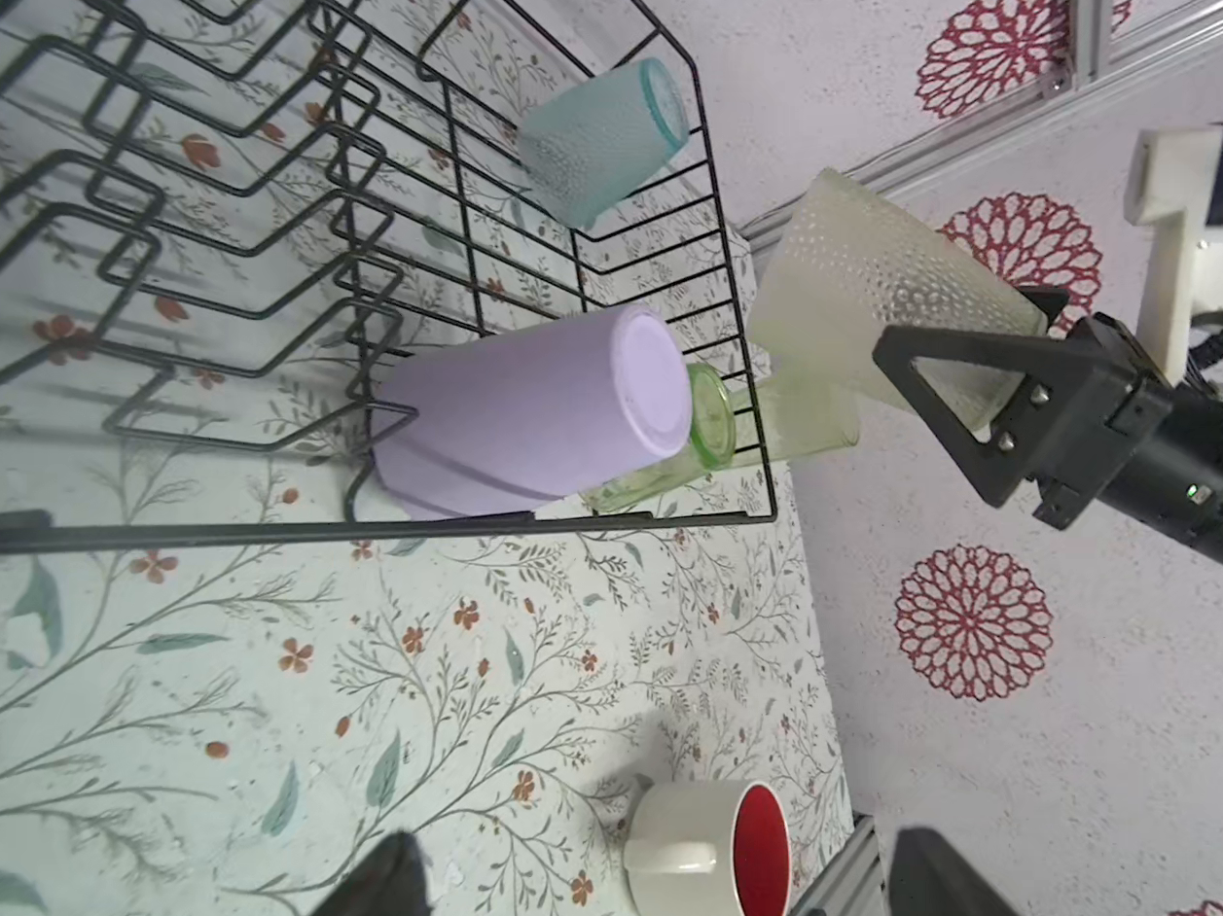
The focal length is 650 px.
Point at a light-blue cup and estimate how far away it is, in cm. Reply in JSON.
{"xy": [596, 140], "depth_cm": 42.3}
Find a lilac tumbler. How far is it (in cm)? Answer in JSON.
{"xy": [551, 407], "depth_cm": 25.8}
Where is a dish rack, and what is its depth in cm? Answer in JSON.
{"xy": [285, 221], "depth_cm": 29.6}
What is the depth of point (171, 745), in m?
0.235
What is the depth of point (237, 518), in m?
0.269
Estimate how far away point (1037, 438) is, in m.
0.251
